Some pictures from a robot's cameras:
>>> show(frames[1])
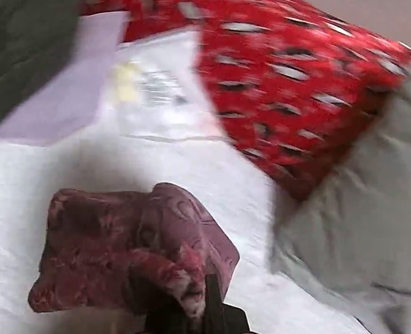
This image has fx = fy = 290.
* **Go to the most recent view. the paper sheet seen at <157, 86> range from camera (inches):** 14.6
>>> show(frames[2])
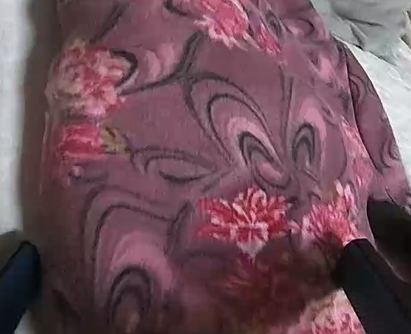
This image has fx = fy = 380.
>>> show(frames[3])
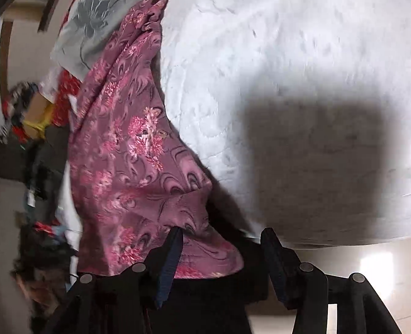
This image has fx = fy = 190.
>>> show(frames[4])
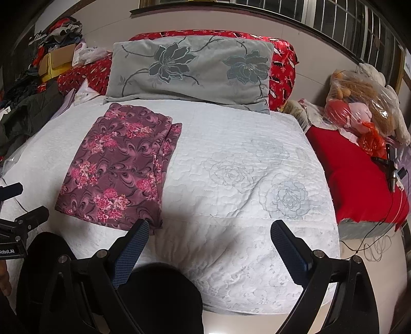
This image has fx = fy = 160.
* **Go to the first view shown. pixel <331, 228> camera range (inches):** 11.0
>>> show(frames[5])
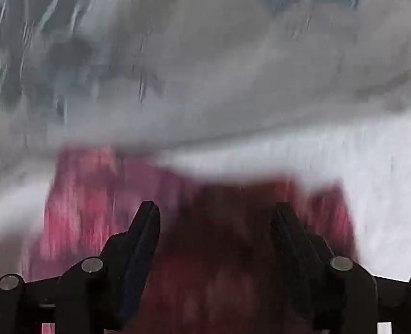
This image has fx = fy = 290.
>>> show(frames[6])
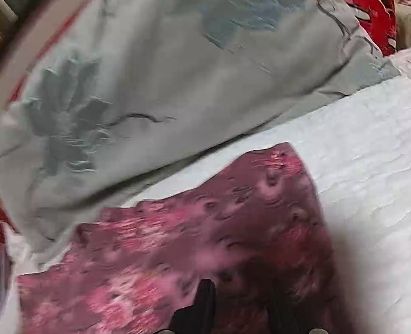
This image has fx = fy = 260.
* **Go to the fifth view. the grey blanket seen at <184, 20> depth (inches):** 7.3
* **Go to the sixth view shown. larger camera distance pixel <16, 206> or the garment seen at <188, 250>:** pixel <16, 206>
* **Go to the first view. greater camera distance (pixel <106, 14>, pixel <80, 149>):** pixel <106, 14>
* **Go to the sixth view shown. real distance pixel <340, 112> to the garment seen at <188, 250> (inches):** 7.4
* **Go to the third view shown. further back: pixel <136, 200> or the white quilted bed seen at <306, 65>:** pixel <136, 200>
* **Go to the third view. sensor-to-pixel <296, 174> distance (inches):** 3.8
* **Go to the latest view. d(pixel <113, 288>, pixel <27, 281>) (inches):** 10.3
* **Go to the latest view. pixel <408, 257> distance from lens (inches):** 4.1
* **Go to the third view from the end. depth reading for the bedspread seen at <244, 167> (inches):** 12.0
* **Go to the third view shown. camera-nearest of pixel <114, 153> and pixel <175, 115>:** pixel <175, 115>
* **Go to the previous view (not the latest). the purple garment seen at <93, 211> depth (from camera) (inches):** 7.0
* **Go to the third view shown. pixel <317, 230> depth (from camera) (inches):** 3.8
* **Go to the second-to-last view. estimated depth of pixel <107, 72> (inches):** 8.6
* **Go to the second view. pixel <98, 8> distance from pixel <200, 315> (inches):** 4.2
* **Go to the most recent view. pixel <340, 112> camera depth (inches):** 8.7
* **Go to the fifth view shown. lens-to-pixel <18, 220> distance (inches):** 11.3
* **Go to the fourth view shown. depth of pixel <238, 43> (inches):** 15.7
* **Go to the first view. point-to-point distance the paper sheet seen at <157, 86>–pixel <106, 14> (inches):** 5.9
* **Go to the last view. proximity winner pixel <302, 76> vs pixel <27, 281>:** pixel <302, 76>
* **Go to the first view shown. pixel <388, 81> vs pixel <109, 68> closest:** pixel <388, 81>
